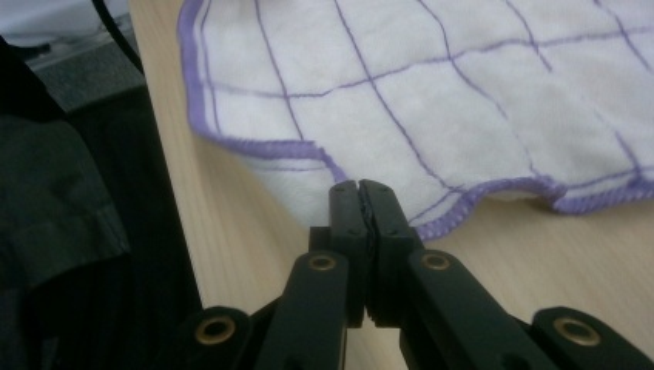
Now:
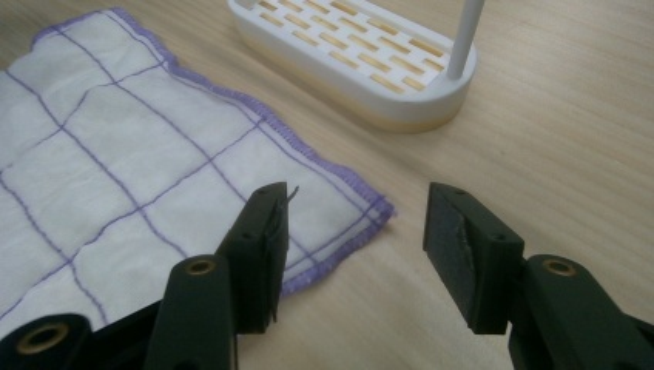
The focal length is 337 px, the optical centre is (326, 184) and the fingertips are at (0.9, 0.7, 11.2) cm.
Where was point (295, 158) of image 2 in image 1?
out of view
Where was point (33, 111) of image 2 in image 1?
out of view
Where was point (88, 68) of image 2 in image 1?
out of view
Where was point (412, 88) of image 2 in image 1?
out of view
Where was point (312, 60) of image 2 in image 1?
out of view
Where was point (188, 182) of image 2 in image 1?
[593, 45]
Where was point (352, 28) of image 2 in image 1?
out of view
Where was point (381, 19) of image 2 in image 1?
out of view
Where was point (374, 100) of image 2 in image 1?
out of view
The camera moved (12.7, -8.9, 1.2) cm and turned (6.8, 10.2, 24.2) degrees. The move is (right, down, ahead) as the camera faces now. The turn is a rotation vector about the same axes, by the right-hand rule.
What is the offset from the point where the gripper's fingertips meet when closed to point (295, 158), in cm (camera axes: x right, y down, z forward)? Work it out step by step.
Same point in image 1: out of view, so can't triangulate
Estimated depth ≈ 17.8 cm
Right of the camera = (x − centre x) × depth ÷ focal length = (295 − 326) × 17.8 ÷ 337 = -1.6 cm
Down from the camera = (y − centre y) × depth ÷ focal length = (158 − 184) × 17.8 ÷ 337 = -1.4 cm
From the fingertips = (right, down, depth) − fingertips = (-1.6, -1.4, 17.8) − (0.9, 0.7, 11.2) = (-2.5, -2.1, 6.6) cm
Between the fingers? no
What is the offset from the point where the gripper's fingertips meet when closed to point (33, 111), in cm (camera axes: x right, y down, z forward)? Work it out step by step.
Same point in image 1: out of view, so can't triangulate
Estimated depth ≈ 21.7 cm
Right of the camera ≈ -19.1 cm
Down from the camera ≈ -4.8 cm
From the fingertips = (right, down, depth) − fingertips = (-19.1, -4.8, 21.7) − (0.9, 0.7, 11.2) = (-20.0, -5.5, 10.5) cm
Between the fingers? no
